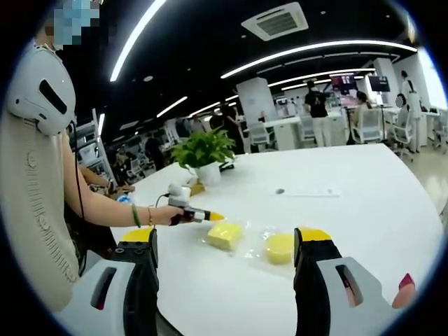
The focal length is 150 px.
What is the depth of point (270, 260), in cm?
29.3
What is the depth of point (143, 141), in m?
5.081
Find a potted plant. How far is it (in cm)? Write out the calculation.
Position in the image: (204, 150)
Edges: (193, 168), (222, 130)
Size in pixels = √((222 - 193)² + (168 - 130)²) = 48 px
True size ≈ 27.9 cm
Distance = focal length · true size / size in pixels = 150 · 27.9 / 48 = 87.2 cm
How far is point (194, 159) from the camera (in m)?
0.815
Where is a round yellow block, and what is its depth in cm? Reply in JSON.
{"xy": [281, 243], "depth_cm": 29.6}
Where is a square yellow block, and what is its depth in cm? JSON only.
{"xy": [225, 234], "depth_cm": 38.3}
